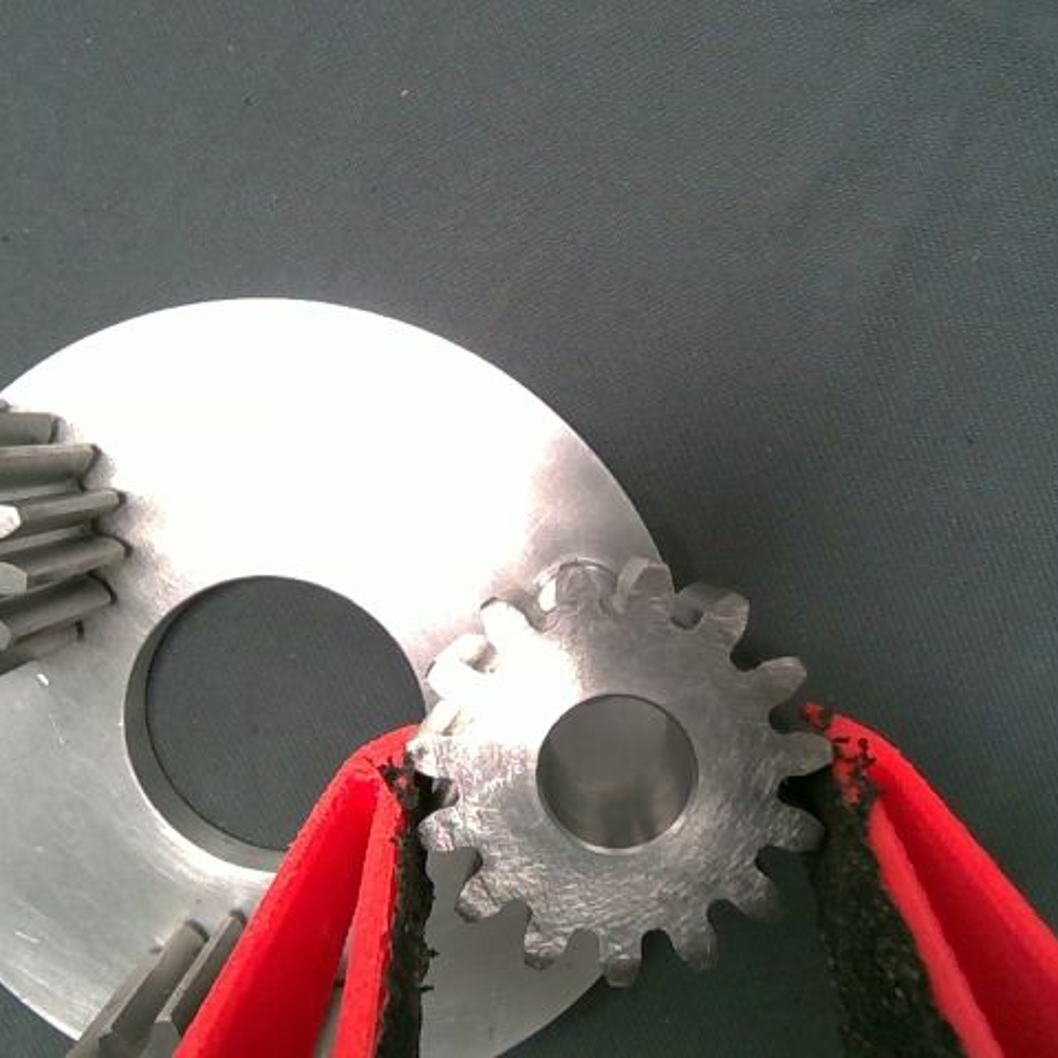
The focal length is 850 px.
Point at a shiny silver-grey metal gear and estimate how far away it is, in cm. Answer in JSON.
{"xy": [600, 633], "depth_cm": 8.0}
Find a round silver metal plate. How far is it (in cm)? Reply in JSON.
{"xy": [419, 486], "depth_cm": 13.5}
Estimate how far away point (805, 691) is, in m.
0.144
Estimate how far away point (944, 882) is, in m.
0.070
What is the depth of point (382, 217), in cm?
13.8
